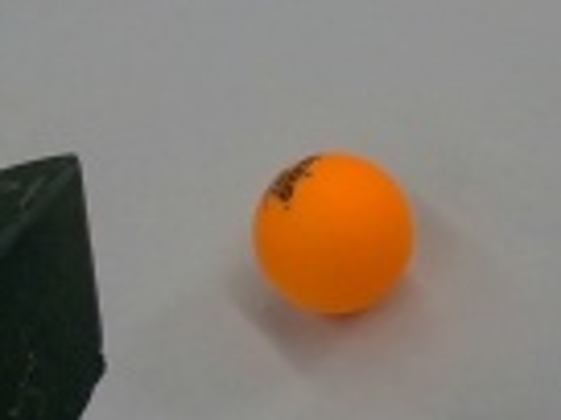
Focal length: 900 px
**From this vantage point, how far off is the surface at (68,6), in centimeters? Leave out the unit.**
33.8

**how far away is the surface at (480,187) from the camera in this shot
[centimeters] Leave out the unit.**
25.5

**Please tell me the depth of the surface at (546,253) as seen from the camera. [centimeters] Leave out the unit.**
23.7

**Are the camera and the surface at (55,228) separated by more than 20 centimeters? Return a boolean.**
false

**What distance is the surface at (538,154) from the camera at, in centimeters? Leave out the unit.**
26.2

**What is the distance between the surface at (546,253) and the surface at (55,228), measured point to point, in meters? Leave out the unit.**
0.174

